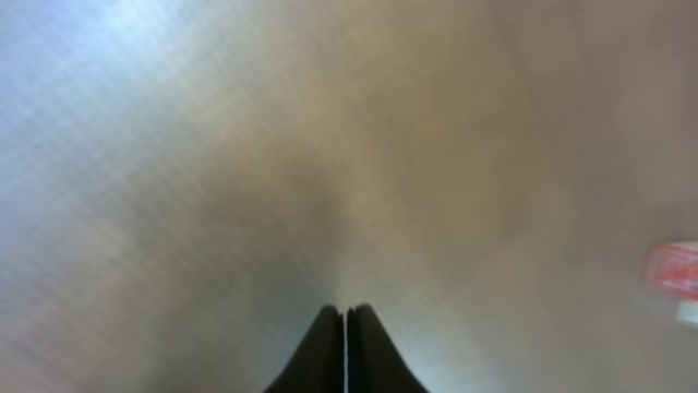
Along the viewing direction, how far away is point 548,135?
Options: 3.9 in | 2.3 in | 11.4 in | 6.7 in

6.7 in

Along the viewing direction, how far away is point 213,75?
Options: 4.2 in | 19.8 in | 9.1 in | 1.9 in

4.2 in

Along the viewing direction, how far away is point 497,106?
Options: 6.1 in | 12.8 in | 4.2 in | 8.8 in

6.1 in

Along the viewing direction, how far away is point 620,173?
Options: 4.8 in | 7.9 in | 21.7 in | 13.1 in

7.9 in

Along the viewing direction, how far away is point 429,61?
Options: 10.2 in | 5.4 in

5.4 in

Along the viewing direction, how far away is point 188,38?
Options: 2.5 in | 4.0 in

4.0 in

